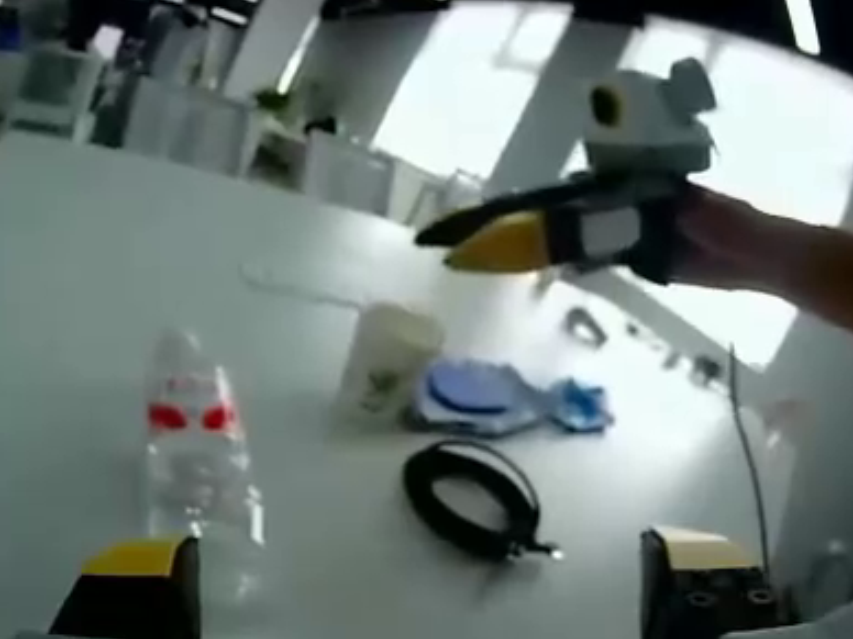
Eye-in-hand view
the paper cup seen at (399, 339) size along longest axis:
9.4 centimeters
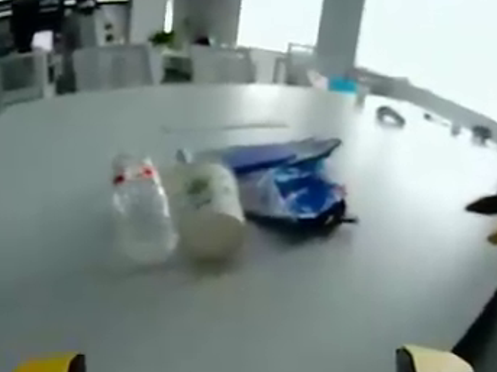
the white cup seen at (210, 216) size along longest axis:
9.5 centimeters
